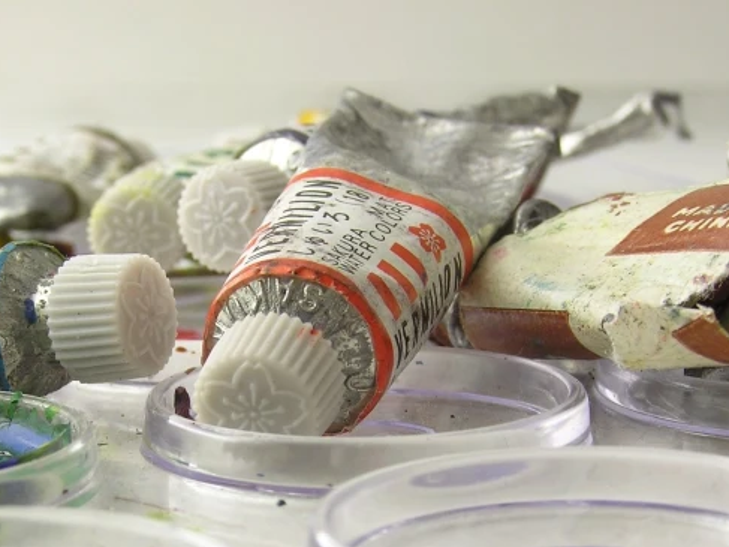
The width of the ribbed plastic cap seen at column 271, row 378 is 1.3 cm.
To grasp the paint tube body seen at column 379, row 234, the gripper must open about 2.0 cm.
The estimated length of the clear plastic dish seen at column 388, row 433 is 4.2 cm.
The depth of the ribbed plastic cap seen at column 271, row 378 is 17.2 cm.
